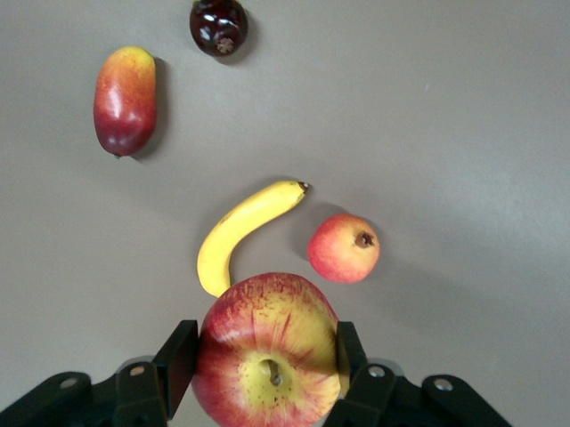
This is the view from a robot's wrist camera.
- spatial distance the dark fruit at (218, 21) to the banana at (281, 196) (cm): 18.9
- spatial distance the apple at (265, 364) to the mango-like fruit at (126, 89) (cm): 33.8
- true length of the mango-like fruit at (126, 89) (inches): 4.6
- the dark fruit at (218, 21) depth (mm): 343
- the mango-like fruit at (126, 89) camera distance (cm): 36.5
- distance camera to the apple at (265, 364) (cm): 14.4
